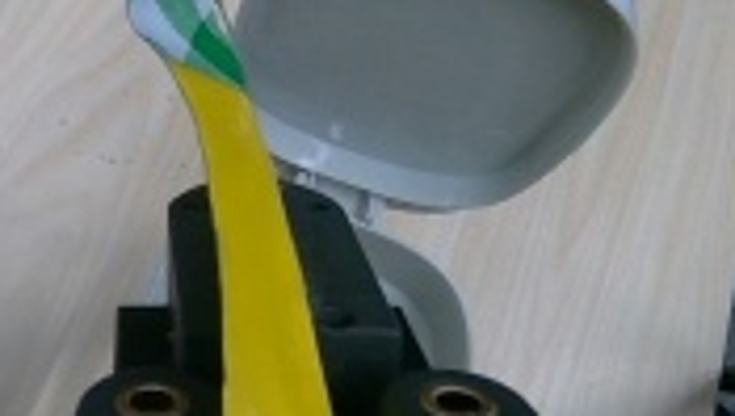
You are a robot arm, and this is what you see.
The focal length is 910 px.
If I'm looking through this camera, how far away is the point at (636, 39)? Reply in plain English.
The point at (636, 39) sits about 6.8 in away.

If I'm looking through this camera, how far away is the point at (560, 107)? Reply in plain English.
The point at (560, 107) sits about 7.8 in away.

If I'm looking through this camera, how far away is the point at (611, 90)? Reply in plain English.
The point at (611, 90) sits about 7.2 in away.

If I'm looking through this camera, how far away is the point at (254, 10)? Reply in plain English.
The point at (254, 10) sits about 7.2 in away.

